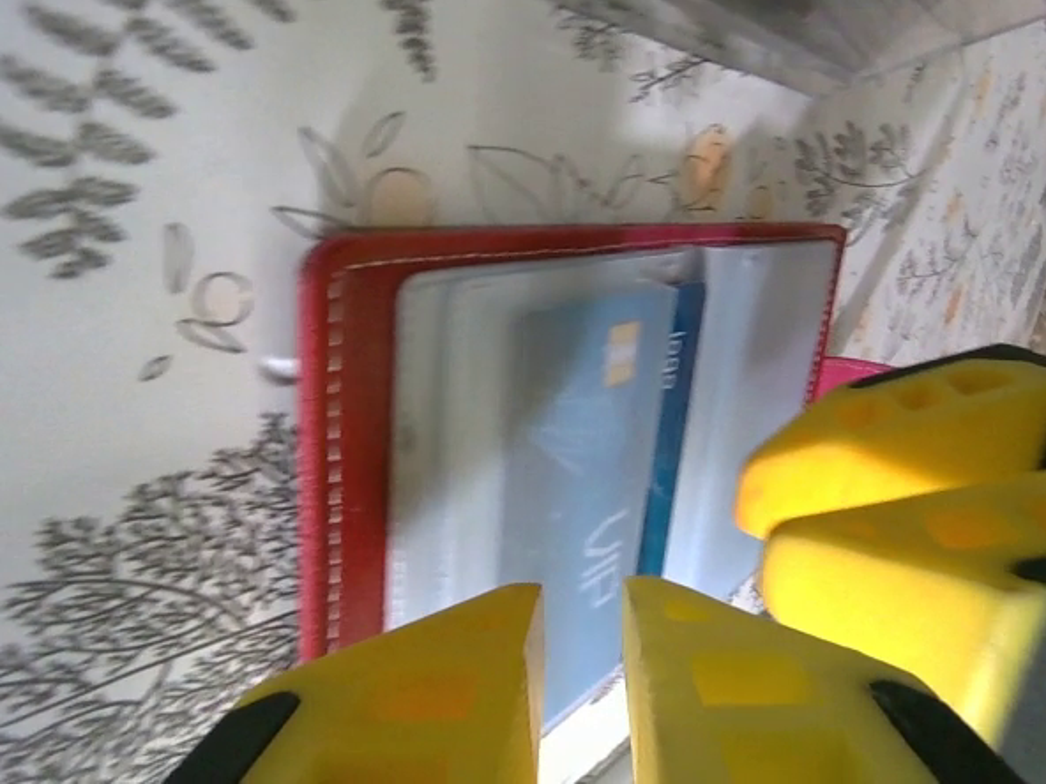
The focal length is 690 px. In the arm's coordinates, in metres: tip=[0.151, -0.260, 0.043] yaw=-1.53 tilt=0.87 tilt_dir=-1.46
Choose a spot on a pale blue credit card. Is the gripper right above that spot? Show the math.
Pale blue credit card: pixel (583, 449)
Where the gripper would land: (483, 553)
Error right in the image ≈ 0.023 m
Error up in the image ≈ 0.008 m
Image right, in the arm's axes = (cos(yaw), sin(yaw)) = (cos(-1.53), sin(-1.53)) = (0.041, -0.999)
Image up, in the arm's axes = (-sin(yaw), cos(yaw)) = (0.999, 0.041)
Move = error right * image right + error up * image up = 0.023 * (0.041, -0.999) + 0.008 * (0.999, 0.041) = (0.009, -0.023) m
New position = tip + move = (0.151, -0.260) + (0.009, -0.023) = (0.160, -0.283) m
Distance to move = sqrt(0.009^2 + (-0.023)^2) = 0.025 m
Lined up (within 0.02 m)? 0.025 >= 0.02, so no
